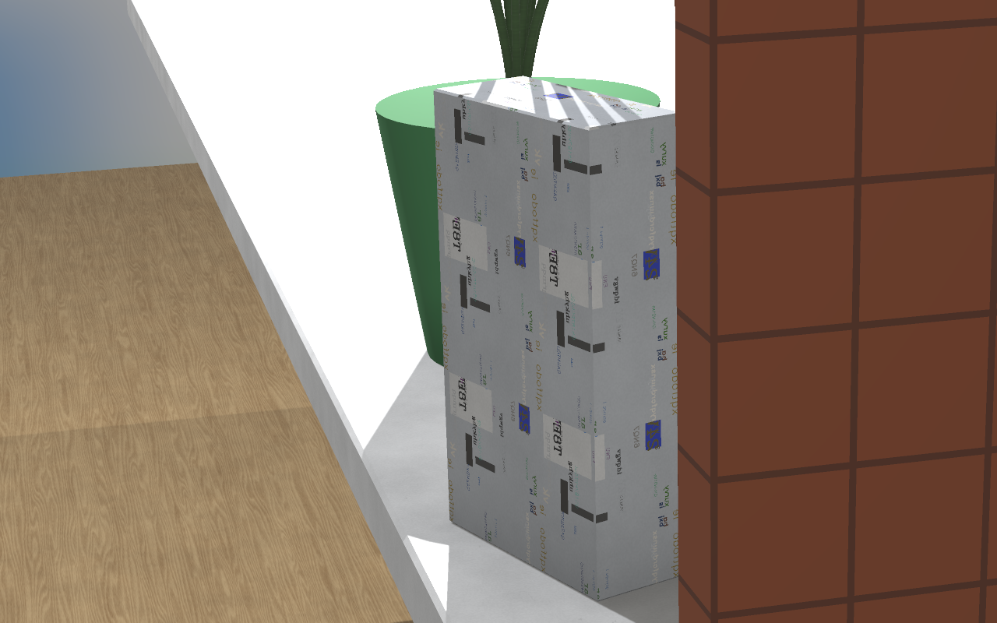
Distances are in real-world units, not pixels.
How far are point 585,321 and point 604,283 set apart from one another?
0.049 feet

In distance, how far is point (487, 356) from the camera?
2.610 ft

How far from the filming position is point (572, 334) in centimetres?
74.7

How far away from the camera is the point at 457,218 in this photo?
79.6cm

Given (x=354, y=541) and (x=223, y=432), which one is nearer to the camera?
(x=354, y=541)

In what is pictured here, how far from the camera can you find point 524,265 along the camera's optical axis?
76.4cm

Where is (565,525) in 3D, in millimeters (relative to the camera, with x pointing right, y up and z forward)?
(24, -75, 772)

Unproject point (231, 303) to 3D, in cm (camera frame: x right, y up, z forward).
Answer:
(-51.2, 1.6, 421.8)

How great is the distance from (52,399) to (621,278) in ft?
9.998

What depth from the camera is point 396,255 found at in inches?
48.52

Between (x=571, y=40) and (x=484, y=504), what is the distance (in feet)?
3.801

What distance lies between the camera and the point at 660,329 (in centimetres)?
75.3

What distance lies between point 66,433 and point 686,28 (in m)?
3.211

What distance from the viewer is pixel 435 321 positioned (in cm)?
102.2

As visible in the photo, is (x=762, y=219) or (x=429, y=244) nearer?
(x=762, y=219)

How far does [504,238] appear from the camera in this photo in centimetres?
77.2

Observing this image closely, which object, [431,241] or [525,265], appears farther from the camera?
[431,241]
